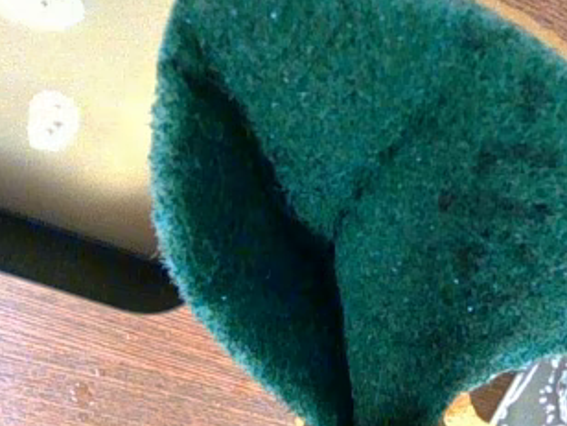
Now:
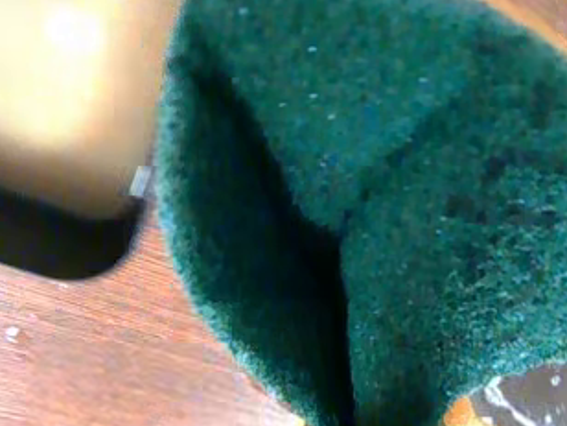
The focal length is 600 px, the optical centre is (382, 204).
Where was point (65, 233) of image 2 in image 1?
[136, 276]
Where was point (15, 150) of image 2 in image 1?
[91, 197]
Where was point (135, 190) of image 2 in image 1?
hidden
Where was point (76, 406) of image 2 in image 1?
out of view
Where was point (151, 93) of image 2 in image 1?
hidden
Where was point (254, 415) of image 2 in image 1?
out of view
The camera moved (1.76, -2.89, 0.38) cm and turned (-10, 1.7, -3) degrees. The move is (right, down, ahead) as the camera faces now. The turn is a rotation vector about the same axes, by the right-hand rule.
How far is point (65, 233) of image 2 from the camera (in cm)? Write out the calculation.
In image 1: (136, 276)
Lens distortion: small
With the camera's turn undone = (136, 276) rotated by (10, -1.7, 3) degrees = (115, 158)
Shift in y = 158 - 233 = -75 px
Pixels from centre = 158 - 204 = -46 px
Depth = (focal length × move down - pixels from centre × move ahead) / shift = (600 × (-2.89) - (-46) × 0.38) / (-75) = (-1734 - (-17.48)) / (-75) = -1716.52 / (-75) = 22.9 cm
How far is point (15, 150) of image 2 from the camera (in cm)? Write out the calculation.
In image 1: (91, 197)
Lens distortion: small
With the camera's turn undone = (91, 197) rotated by (10, -1.7, 3) degrees = (66, 74)
Shift in y = 74 - 150 = -76 px
Pixels from centre = 74 - 204 = -130 px
Depth = (focal length × move down - pixels from centre × move ahead) / shift = (600 × (-2.89) - (-130) × 0.38) / (-76) = (-1734 - (-49.4)) / (-76) = -1684.6 / (-76) = 22.2 cm
